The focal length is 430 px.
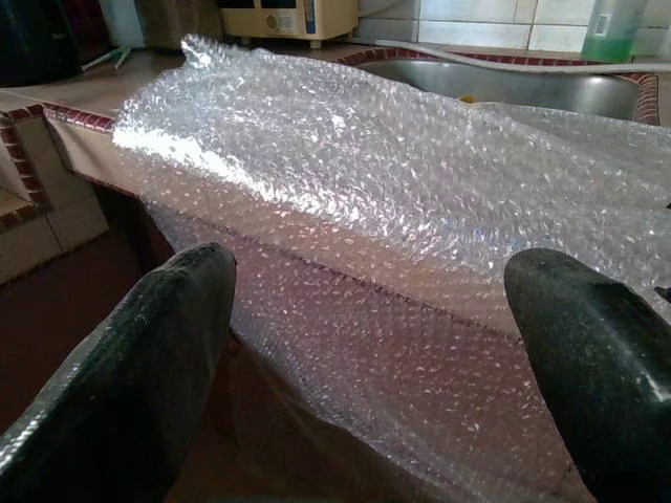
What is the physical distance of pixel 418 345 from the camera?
0.297m

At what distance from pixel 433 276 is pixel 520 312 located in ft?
0.482

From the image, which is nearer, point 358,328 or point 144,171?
point 358,328

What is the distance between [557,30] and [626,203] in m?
0.570

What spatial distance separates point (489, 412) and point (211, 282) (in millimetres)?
274

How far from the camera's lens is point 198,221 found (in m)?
0.394

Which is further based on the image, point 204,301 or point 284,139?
point 284,139

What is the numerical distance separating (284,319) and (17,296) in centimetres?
36.3

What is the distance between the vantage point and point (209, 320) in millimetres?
82

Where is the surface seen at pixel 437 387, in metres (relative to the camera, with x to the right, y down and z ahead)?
(0.079, 0.107, 0.314)

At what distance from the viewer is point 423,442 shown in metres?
0.395

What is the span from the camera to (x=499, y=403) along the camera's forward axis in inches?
11.07

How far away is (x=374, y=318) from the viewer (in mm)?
310

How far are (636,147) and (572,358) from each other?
0.268 metres

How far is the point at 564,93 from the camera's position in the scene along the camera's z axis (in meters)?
0.592

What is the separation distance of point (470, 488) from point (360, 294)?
0.247 m

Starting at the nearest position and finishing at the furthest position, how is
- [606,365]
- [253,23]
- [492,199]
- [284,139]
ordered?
1. [606,365]
2. [492,199]
3. [284,139]
4. [253,23]

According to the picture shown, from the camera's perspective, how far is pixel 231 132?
1.100 feet

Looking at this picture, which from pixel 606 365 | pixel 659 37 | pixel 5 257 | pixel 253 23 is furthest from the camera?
pixel 253 23

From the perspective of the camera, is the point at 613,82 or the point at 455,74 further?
the point at 455,74

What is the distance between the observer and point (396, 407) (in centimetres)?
38.2

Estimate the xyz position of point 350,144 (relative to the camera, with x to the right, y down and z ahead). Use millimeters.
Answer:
(12, -69, 288)

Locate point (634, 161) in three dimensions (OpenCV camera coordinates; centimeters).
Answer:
(18.4, -5.0, 25.1)
